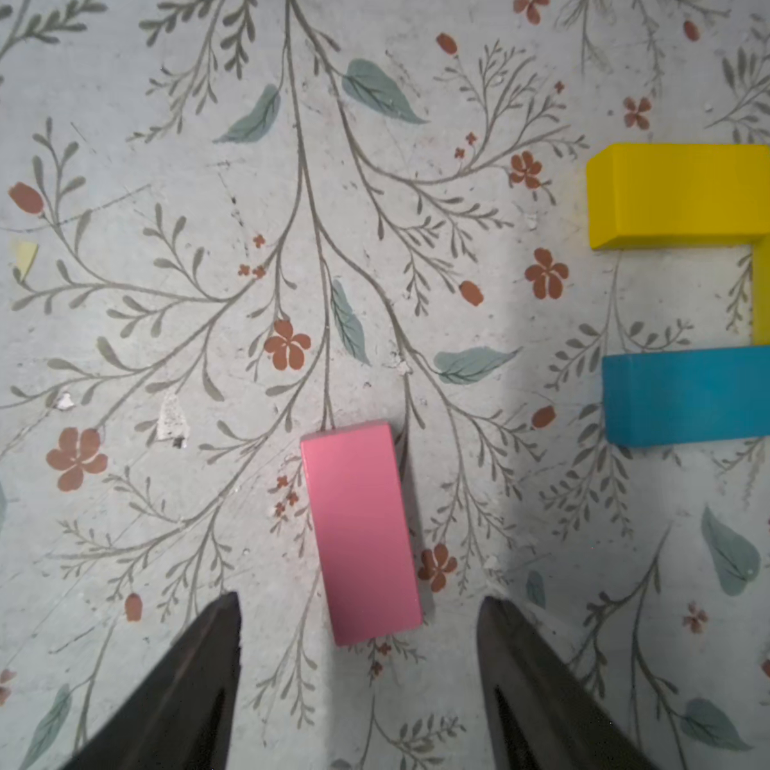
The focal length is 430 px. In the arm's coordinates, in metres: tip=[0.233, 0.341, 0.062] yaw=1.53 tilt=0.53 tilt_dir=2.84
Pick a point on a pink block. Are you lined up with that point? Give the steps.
Pink block: pixel (360, 533)
Where the gripper would land: (350, 560)
Gap right in the image ~ 0.003 m
Gap up in the image ~ 0.008 m
Image right, in the arm's axes = (cos(yaw), sin(yaw)) = (cos(1.53), sin(1.53)) = (0.041, 0.999)
Image up, in the arm's axes = (-sin(yaw), cos(yaw)) = (-0.999, 0.041)
Move = gap right * image right + gap up * image up = 0.003 * (0.041, 0.999) + 0.008 * (-0.999, 0.041) = (-0.008, 0.003) m
Target = tip + move = (0.233, 0.341) + (-0.008, 0.003) = (0.225, 0.344) m
Length of the move = sqrt((-0.008)**2 + 0.003**2) = 0.009 m
Lined up (within 0.02 m)? 0.009 < 0.02, so yes
